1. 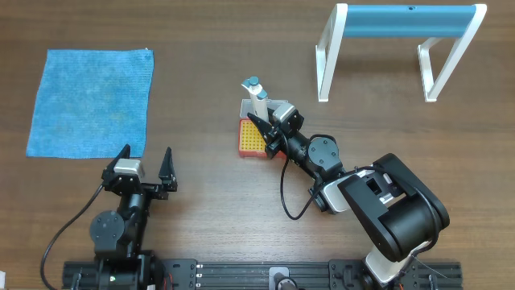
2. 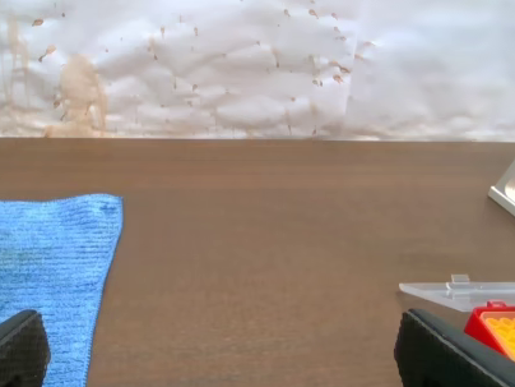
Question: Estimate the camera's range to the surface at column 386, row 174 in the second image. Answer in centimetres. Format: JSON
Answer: {"value_cm": 57.5}

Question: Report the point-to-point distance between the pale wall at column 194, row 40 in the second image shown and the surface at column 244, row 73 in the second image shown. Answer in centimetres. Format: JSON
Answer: {"value_cm": 8.4}

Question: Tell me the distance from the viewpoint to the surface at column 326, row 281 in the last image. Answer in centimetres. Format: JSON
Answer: {"value_cm": 37.6}

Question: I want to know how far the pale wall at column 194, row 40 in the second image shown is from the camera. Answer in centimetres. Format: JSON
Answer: {"value_cm": 55.3}

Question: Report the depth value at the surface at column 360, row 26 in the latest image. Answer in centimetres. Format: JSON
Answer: {"value_cm": 58.9}

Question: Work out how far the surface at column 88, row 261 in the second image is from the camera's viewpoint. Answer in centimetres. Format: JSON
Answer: {"value_cm": 35.5}

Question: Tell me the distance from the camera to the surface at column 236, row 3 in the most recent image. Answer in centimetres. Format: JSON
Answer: {"value_cm": 54.2}

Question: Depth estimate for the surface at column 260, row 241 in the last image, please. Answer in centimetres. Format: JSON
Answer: {"value_cm": 41.7}

